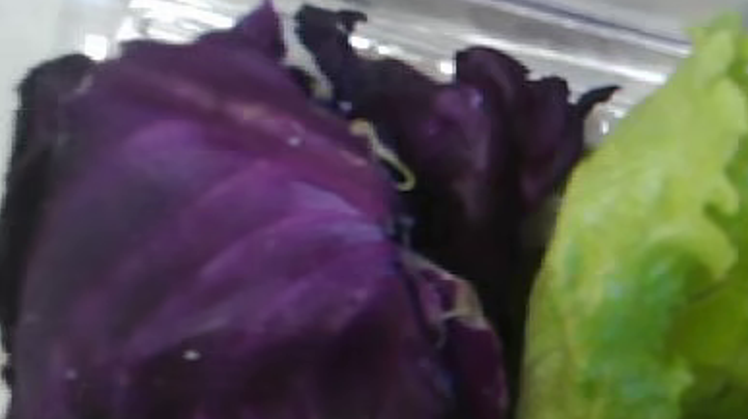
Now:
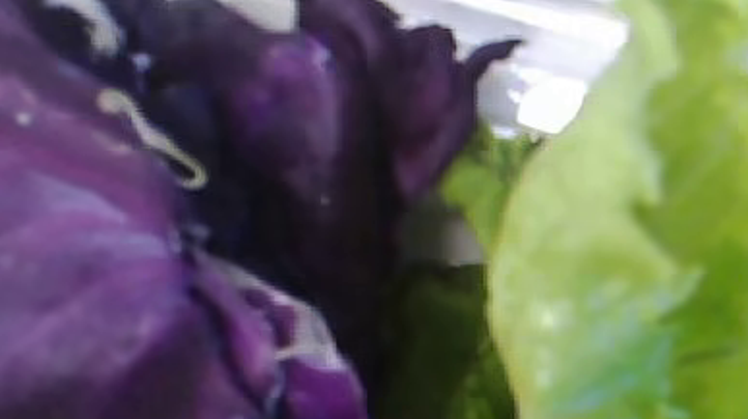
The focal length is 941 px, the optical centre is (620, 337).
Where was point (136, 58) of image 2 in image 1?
[341, 104]
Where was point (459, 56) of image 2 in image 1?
[571, 100]
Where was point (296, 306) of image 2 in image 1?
[457, 280]
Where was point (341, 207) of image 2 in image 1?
[488, 212]
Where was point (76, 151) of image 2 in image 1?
[322, 167]
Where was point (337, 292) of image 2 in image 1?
[484, 275]
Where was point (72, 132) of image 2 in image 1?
[321, 153]
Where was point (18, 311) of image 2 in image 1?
[272, 281]
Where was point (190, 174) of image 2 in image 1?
[403, 179]
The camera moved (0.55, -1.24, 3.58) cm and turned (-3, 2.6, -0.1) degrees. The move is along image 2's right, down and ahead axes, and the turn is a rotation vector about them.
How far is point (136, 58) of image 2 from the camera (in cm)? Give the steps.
Same point in image 1: (341, 104)
Lens distortion: small
Corrected for the turn = (341, 104) rotated by (3, -2.6, 0.1) degrees = (290, 47)
Disparity in x = 290 − 136 = 154 px
Pixels from centre = 290 − 620 = -330 px
Depth = (focal length × move right − pixels from centre × move ahead) / disparity = (941 × 0.55 − (-330) × 3.58) / 154 = (517.55 − (-1181.4)) / 154 = 1698.95 / 154 = 11.0 cm
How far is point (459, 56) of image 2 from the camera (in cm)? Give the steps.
Same point in image 1: (571, 100)
Lens distortion: small
Corrected for the turn = (571, 100) rotated by (3, -2.6, 0.1) degrees = (527, 46)
Disparity in x = 527 − 459 = 68 px
Pixels from centre = 527 − 620 = -93 px
Depth = (focal length × move right − pixels from centre × move ahead) / disparity = (941 × 0.55 − (-93) × 3.58) / 68 = (517.55 − (-332.94)) / 68 = 850.49 / 68 = 12.5 cm
